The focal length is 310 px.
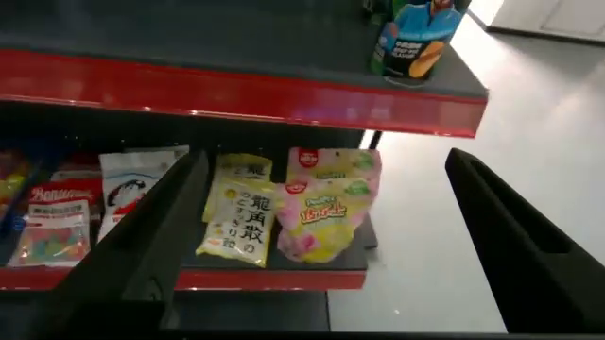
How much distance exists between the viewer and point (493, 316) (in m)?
1.29

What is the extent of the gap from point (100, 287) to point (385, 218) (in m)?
1.48

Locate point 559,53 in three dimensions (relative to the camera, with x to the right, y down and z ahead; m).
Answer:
(2.341, -1.093, 2.846)

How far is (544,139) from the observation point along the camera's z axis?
214.0 cm

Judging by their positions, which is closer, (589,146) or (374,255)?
(374,255)

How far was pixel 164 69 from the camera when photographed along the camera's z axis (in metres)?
0.26

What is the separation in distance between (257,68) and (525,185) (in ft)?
6.83

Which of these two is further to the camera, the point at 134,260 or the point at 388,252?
the point at 388,252

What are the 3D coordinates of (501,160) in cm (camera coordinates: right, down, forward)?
(123.8, -7.6, 194.0)

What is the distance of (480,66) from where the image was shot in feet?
8.27

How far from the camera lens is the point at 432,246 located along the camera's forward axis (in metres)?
1.44

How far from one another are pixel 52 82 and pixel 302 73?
20.9cm

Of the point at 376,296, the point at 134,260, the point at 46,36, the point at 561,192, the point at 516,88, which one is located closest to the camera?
the point at 134,260

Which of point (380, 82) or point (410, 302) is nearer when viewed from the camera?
point (380, 82)

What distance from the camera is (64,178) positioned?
628 millimetres

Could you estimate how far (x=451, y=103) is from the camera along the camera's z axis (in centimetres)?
30.2

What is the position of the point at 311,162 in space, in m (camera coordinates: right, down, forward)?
(0.015, -0.016, 0.546)

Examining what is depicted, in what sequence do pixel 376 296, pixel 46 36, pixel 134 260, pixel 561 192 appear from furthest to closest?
pixel 561 192 → pixel 376 296 → pixel 46 36 → pixel 134 260

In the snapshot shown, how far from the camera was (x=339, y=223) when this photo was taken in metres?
0.57

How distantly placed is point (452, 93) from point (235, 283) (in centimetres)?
50.1

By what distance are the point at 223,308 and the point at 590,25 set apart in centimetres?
420.7

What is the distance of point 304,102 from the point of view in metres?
0.28

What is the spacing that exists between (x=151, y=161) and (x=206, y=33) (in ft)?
1.39
